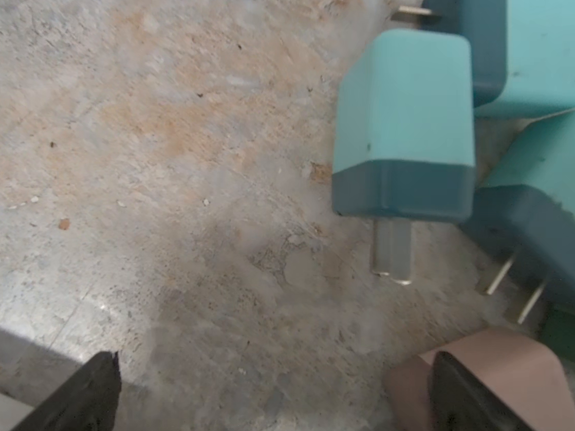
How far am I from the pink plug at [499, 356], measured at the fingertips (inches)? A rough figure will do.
3 inches
